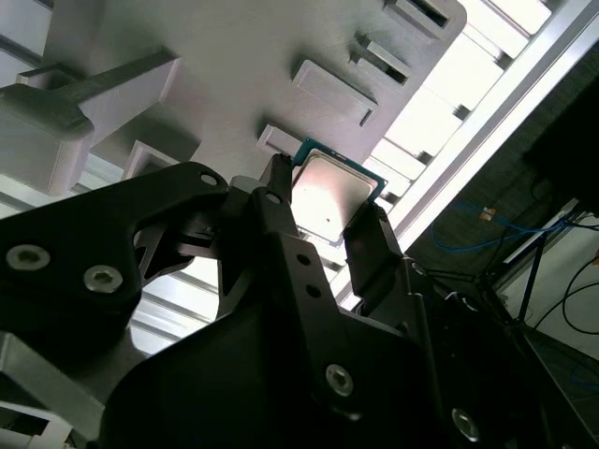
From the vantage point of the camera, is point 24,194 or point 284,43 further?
point 24,194

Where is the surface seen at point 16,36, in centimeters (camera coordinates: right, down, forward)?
(-18.0, -11.8, 23.4)

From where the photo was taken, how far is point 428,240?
134.2 cm

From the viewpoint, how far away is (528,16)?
0.750 feet

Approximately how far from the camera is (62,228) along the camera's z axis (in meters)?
0.072

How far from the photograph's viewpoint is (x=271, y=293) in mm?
84

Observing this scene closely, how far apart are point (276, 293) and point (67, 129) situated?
9.2 centimetres

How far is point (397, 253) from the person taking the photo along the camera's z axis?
128 millimetres

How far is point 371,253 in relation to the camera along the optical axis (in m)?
0.137

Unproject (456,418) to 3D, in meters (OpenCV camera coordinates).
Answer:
(0.030, 0.037, 0.070)

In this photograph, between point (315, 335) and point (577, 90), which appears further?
point (577, 90)

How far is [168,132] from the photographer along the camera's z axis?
258 mm

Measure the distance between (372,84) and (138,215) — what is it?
0.200m

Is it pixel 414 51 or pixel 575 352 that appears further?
pixel 575 352

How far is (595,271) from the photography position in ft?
4.045

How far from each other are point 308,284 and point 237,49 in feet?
0.649

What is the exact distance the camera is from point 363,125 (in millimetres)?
244

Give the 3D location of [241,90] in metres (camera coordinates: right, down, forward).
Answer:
(-0.038, -0.087, 0.244)

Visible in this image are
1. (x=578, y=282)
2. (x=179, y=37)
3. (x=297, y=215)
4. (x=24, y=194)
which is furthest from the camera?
(x=578, y=282)

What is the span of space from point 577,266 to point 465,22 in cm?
132.0

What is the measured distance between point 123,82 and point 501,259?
1427 millimetres

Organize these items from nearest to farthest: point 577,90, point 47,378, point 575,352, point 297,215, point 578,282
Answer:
point 47,378 → point 297,215 → point 577,90 → point 578,282 → point 575,352

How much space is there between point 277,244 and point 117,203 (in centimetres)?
3.8
